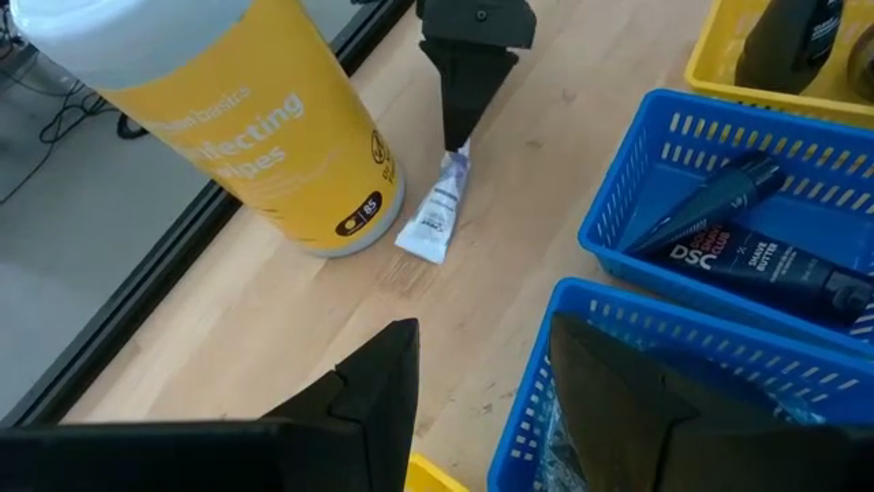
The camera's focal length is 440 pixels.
Input: Tell the distance of the fingers tips to the dark tube at pixel 765,260.
A) 387 millimeters B) 213 millimeters
Output: B
